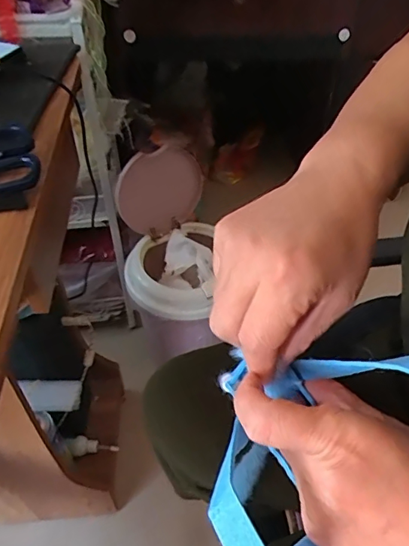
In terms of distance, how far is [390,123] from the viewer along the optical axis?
26.9cm

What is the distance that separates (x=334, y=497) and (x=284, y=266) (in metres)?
0.101

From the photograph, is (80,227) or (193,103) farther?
(193,103)

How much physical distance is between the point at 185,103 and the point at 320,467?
55.58 inches

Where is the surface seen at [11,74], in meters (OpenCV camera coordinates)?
(-0.192, -0.198, 0.488)

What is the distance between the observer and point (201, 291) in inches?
33.90

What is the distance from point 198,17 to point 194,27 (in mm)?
22

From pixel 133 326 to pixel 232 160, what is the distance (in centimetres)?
72.1

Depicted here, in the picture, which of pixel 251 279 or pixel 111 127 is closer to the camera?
pixel 251 279

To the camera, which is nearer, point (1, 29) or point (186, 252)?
point (1, 29)

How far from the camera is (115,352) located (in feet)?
3.717

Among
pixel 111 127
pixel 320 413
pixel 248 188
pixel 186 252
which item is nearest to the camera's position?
pixel 320 413

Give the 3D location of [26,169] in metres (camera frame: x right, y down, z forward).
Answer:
(-0.147, -0.086, 0.406)

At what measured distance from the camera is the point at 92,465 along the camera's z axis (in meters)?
0.866

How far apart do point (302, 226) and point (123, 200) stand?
707 mm

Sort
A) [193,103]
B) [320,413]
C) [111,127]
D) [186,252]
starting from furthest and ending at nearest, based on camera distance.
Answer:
1. [193,103]
2. [111,127]
3. [186,252]
4. [320,413]

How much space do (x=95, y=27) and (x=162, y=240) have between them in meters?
0.396

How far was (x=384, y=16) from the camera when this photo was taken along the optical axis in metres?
1.102

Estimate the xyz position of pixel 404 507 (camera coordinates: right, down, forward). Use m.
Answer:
(0.085, 0.099, 0.193)

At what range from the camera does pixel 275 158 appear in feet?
5.475

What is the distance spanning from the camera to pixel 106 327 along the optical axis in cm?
117.2

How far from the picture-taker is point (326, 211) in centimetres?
22.8

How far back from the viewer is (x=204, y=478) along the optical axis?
522 mm
